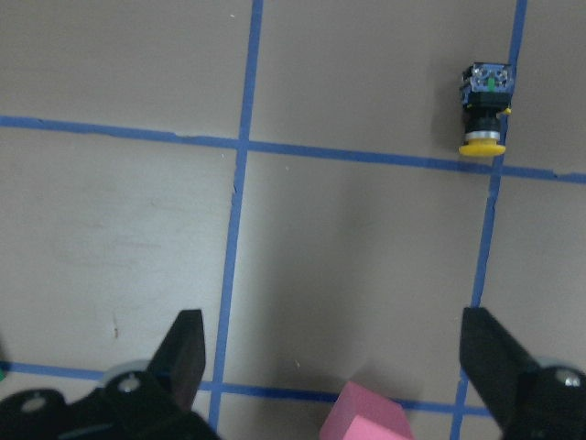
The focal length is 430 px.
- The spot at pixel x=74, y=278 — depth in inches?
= 16
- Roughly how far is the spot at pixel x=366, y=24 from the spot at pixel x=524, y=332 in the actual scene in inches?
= 13
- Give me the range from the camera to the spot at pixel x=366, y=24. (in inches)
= 15
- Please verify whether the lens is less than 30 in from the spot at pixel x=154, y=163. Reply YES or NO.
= YES
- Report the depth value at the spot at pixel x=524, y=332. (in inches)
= 17
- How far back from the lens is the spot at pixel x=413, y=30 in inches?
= 15
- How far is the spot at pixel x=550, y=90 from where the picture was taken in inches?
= 16
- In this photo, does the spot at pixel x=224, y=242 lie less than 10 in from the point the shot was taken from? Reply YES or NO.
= NO
